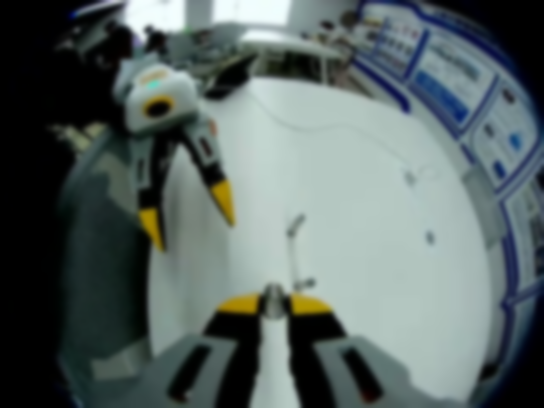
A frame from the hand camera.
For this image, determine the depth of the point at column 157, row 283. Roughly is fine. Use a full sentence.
The image puts the point at column 157, row 283 at a depth of 21 cm.
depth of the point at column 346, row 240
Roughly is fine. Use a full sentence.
The point at column 346, row 240 appears at a camera distance of 29 cm.
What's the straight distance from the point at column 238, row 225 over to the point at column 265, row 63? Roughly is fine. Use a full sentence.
Between the point at column 238, row 225 and the point at column 265, row 63, the distance is 268 cm.
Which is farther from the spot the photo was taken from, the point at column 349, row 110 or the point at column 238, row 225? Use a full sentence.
From the camera's viewpoint, the farther of the point at column 349, row 110 and the point at column 238, row 225 is the point at column 349, row 110.
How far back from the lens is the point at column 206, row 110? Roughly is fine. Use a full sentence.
The point at column 206, row 110 lies at roughly 42 cm from the camera.
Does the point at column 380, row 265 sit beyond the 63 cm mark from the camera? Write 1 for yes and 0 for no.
0
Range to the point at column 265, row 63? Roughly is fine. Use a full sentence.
The distance between the lens and the point at column 265, row 63 is 192 cm.
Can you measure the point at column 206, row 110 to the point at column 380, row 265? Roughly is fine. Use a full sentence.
Measured point to point, the point at column 206, row 110 and the point at column 380, row 265 are 56 cm apart.
